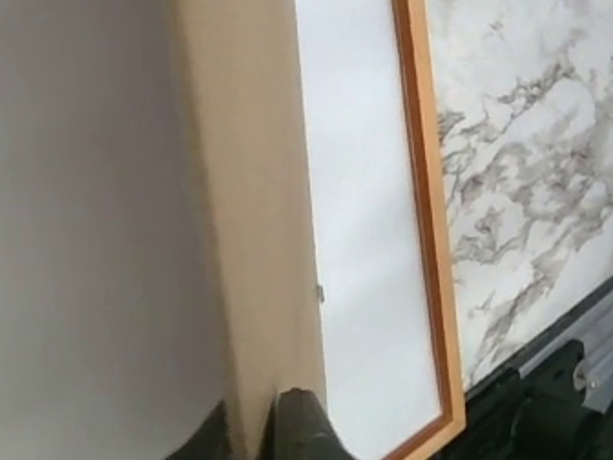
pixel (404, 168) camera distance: 46.5 cm
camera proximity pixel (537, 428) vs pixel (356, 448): pixel (356, 448)
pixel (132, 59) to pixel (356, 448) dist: 28.4 cm
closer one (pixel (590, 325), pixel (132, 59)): pixel (132, 59)
